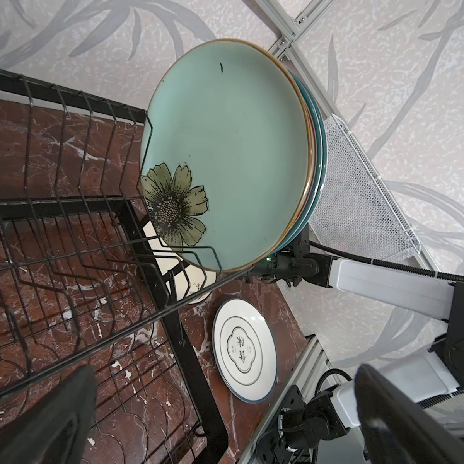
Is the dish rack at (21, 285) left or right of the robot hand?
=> left
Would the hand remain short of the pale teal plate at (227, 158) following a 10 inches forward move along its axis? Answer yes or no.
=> no
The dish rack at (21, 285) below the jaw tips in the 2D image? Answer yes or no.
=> no
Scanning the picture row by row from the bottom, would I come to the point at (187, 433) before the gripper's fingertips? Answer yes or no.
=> yes
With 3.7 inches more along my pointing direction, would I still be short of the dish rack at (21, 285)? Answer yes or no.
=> yes
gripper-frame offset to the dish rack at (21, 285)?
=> 10.9 inches to the left, 5.3 inches down, 8.7 inches forward
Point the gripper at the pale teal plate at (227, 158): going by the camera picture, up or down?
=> up
